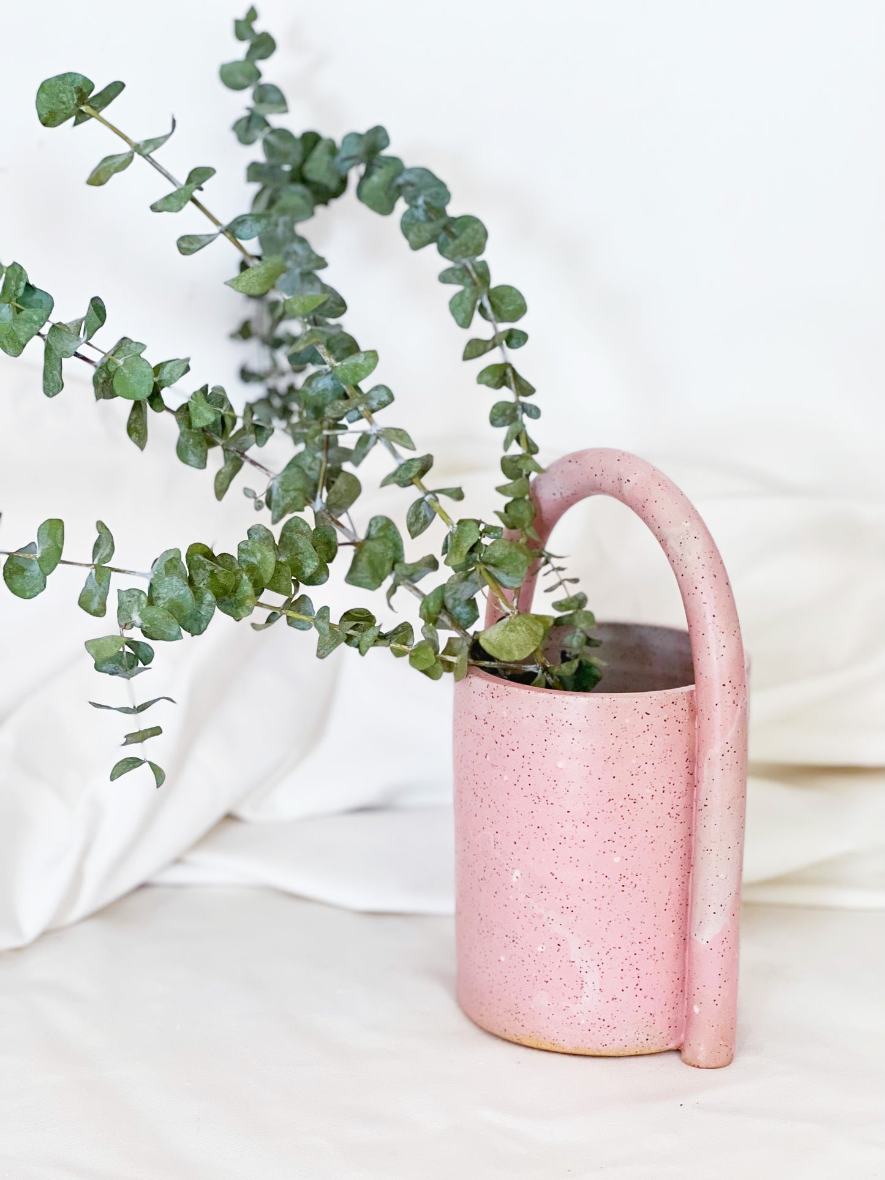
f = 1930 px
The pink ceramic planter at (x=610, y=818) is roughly 11.5 centimeters across.
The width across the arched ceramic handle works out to 10.9 centimeters.
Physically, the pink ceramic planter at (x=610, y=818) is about 24.0 centimeters in length.
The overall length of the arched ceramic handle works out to 24.5 centimeters.
